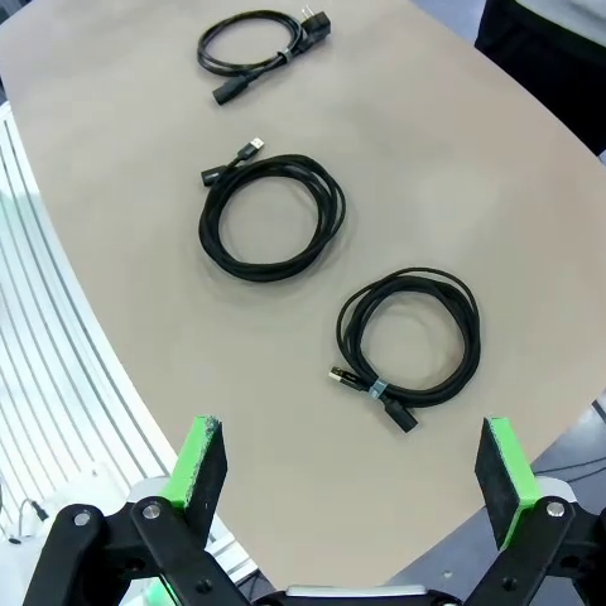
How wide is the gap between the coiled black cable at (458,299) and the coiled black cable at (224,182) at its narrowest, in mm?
51

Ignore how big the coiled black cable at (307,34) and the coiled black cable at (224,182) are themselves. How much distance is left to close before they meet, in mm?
83

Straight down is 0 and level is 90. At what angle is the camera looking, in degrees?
17

